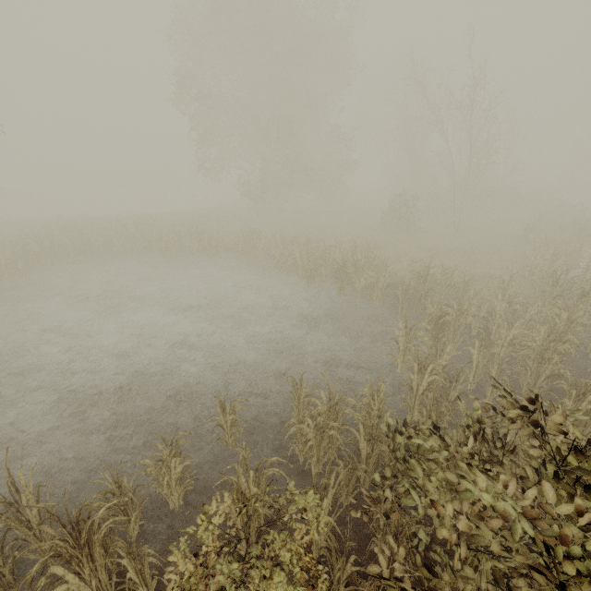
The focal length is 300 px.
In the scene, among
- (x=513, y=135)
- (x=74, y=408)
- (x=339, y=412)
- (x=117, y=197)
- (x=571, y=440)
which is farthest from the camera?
(x=117, y=197)

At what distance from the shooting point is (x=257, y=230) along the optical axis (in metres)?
17.2

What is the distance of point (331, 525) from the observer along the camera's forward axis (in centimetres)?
448

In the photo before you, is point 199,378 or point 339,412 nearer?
point 339,412

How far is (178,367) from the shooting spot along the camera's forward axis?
28.7 feet

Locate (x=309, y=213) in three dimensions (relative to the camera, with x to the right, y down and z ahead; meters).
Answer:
(1.40, -7.97, 28.81)

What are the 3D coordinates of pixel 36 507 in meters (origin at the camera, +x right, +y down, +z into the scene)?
(-2.95, 2.42, 3.37)

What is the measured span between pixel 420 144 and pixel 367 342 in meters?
23.3

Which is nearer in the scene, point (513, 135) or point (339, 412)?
point (339, 412)

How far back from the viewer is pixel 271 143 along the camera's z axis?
77.6 feet

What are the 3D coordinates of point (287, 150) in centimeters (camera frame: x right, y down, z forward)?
(-62, -1152, 2341)

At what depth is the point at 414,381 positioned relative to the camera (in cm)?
649

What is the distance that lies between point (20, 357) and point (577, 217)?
3317 cm

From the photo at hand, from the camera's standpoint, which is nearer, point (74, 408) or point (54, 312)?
point (74, 408)

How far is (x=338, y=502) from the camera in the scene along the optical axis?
4.83 m

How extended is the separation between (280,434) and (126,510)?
10.00 feet

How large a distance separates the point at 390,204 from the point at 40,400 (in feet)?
70.8

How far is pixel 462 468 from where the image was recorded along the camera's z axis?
292cm

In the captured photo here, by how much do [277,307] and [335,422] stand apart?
22.9 feet

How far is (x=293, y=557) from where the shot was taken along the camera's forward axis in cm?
231

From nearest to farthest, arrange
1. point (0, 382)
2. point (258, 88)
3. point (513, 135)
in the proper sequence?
point (0, 382) → point (258, 88) → point (513, 135)

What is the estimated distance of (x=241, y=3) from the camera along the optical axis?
1969cm
